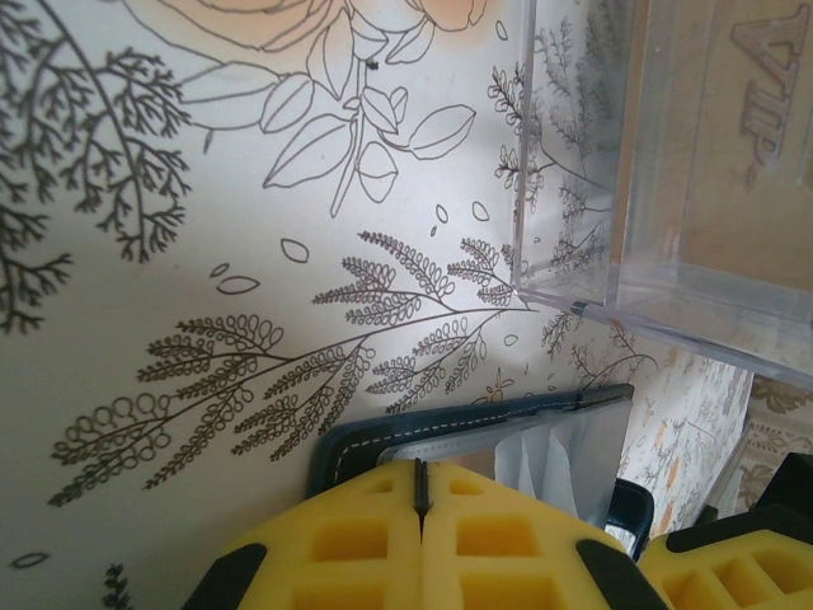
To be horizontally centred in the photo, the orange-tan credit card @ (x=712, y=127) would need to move left.
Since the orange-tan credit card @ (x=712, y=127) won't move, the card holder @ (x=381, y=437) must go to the right in the image to meet it.
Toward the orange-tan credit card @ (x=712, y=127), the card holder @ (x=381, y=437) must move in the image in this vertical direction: up.
